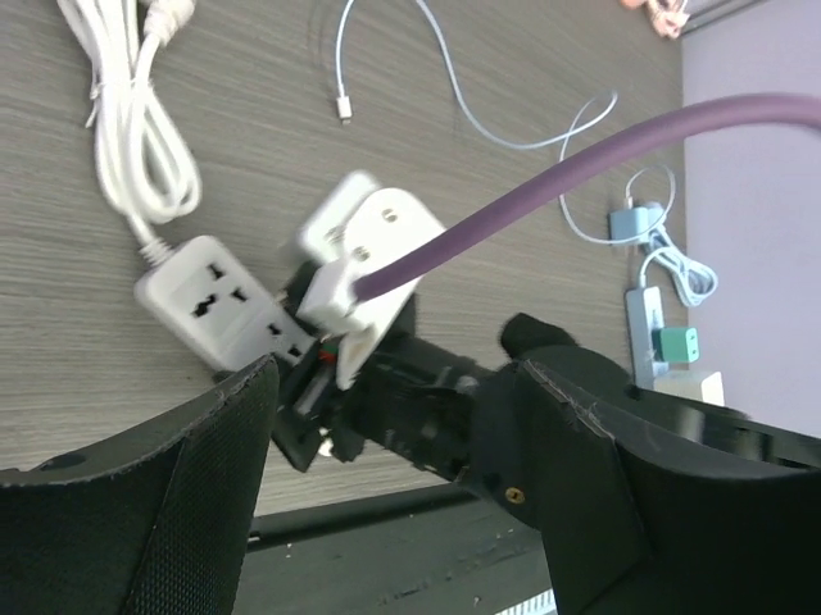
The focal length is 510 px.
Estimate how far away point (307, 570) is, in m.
0.344
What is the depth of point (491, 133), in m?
0.496
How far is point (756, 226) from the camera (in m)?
0.760
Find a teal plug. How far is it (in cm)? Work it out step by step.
Position in the image: (676, 342)
Edges: (676, 327), (676, 363)
Span in pixels = 363 - 327 = 36 px
True span: about 4.4 cm
Depth = focal length * true span / span in pixels = 510 * 4.4 / 36 = 62.3 cm
